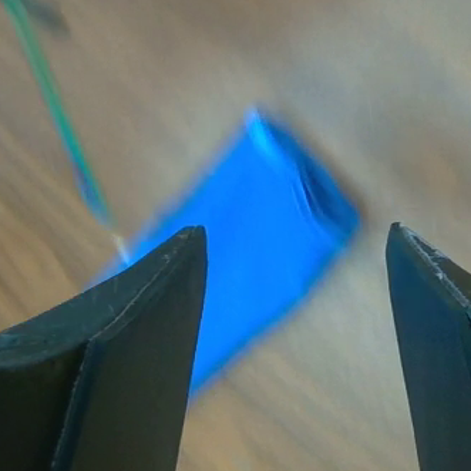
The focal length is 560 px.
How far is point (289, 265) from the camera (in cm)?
27.8
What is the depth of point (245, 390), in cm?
31.6
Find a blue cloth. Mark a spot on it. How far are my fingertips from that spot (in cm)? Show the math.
Where the fingertips would meet: pixel (295, 238), depth ≈ 14.9 cm
Blue cloth: pixel (278, 218), depth ≈ 27.7 cm
Ahead = object depth − fingertip depth = 27.7 − 14.9 = 12.8 cm
Right of the fingertips ≈ -1.0 cm
Down from the fingertips ≈ 0.5 cm
Distance = √(ahead² + right² + down²) = √(12.8² + (-1.0)² + 0.5²) = 12.8 cm
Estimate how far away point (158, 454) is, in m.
0.099
